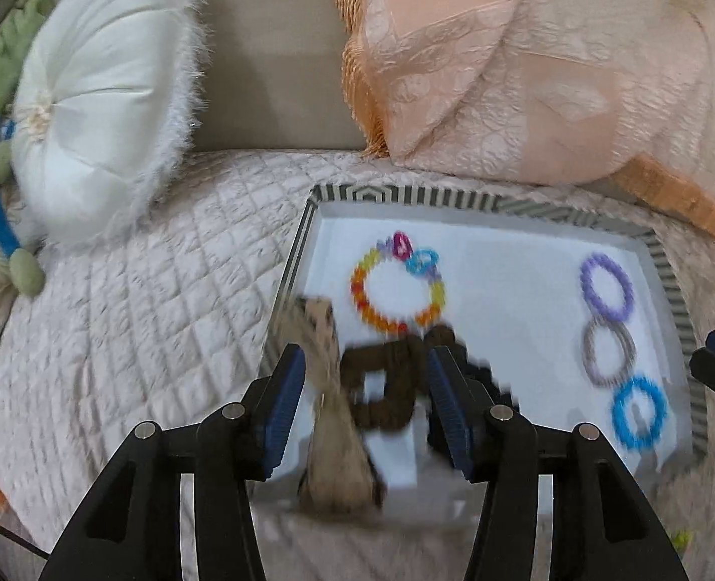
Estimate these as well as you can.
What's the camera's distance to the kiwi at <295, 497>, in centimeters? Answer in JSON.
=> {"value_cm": null}
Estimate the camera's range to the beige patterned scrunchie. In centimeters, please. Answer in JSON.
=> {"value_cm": 16.0}
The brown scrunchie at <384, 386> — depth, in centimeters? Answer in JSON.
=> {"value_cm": 16.7}
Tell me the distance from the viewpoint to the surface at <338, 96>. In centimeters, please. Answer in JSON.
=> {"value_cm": 29.2}
